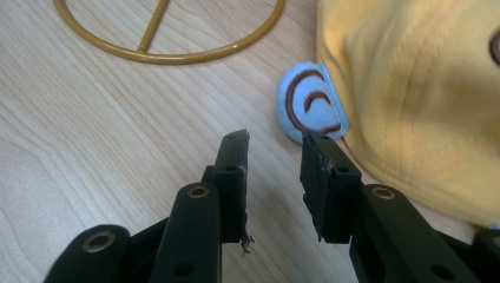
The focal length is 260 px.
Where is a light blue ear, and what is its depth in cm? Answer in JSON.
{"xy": [309, 104], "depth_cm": 13.0}
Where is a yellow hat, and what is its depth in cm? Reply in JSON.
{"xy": [408, 52], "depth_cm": 9.5}
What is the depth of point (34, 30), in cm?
15.4
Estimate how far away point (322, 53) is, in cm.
14.3
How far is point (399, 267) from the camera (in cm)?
5.0
